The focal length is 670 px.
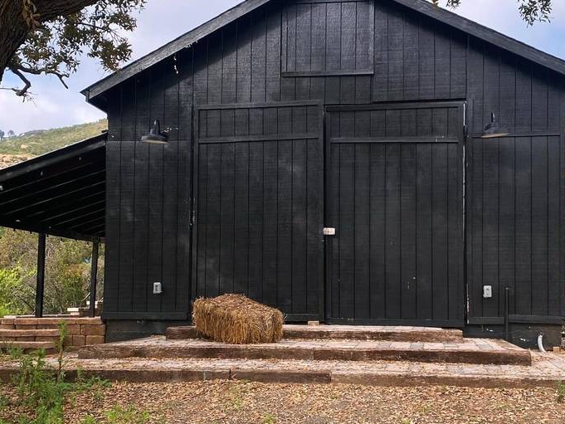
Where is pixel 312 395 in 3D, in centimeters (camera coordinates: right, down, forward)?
(26, 160, 583)

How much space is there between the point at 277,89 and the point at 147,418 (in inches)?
193

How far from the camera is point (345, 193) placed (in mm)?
8632

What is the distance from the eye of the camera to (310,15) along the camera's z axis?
349 inches

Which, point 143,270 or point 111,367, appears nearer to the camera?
point 111,367

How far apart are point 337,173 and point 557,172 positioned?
2737 mm

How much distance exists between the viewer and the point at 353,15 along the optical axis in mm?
8764

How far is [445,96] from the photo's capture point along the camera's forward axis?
332 inches

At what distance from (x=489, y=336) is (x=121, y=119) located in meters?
5.62

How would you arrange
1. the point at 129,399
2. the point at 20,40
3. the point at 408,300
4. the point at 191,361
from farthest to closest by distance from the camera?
the point at 408,300 → the point at 191,361 → the point at 129,399 → the point at 20,40

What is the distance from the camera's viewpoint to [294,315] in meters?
8.58

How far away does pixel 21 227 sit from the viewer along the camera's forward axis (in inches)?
457

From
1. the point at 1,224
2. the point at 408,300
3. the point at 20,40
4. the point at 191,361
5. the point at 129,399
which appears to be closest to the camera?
the point at 20,40

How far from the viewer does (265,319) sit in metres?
7.42

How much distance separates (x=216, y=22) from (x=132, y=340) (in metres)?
4.22

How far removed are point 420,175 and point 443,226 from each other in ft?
2.31

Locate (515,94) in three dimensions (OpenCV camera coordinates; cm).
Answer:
(293, -148, 826)

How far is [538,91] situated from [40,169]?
6.59 meters

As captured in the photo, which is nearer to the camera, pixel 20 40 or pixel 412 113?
pixel 20 40

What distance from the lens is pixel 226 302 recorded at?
307 inches

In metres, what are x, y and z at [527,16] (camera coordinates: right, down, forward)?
(3.56, -2.85, 9.51)

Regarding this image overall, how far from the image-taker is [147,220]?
9.03 meters

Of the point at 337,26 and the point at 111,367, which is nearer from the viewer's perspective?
the point at 111,367
